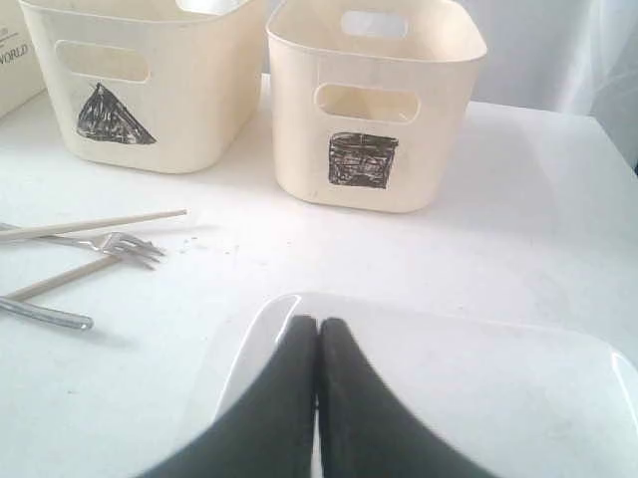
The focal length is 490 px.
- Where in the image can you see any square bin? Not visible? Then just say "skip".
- (371, 101)
